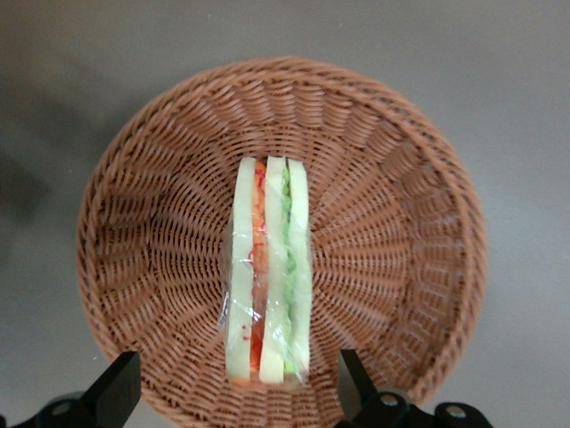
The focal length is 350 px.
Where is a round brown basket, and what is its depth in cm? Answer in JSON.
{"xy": [398, 234], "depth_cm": 27.6}
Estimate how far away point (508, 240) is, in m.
0.290
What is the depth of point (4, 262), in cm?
30.5
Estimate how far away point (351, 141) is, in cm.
26.3
